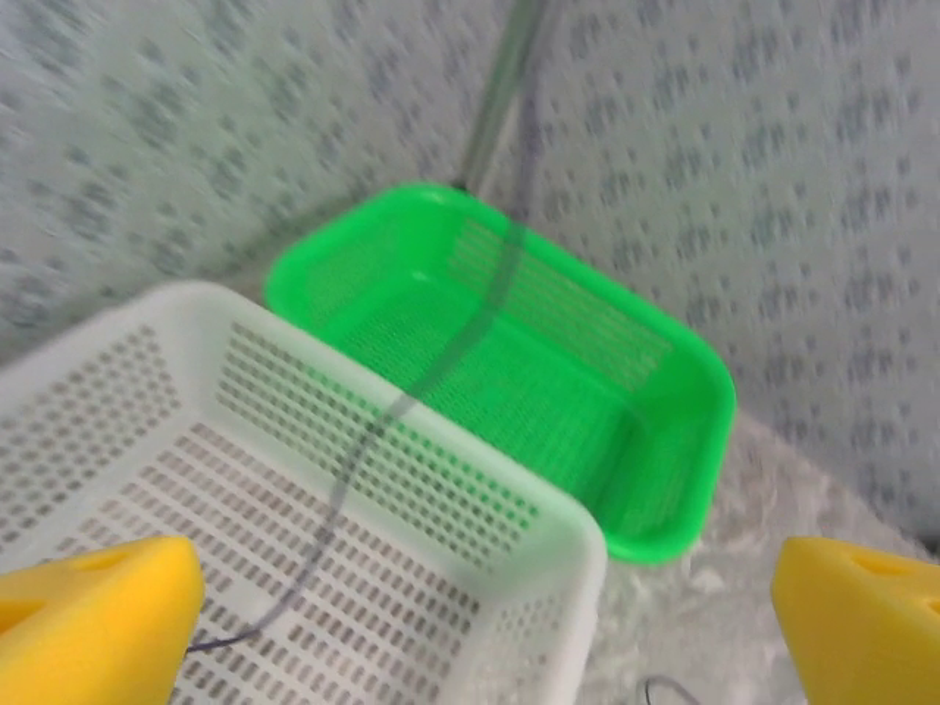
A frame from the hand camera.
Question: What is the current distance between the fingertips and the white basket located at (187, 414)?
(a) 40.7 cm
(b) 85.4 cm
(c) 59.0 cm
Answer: (a) 40.7 cm

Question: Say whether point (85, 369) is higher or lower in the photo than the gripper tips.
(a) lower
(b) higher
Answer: (b) higher

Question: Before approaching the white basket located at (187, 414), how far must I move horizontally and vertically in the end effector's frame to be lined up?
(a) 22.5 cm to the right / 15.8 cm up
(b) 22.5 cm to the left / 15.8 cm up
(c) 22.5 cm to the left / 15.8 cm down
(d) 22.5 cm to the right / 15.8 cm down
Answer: (c) 22.5 cm to the left / 15.8 cm down

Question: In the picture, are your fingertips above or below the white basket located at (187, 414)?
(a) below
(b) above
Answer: (a) below

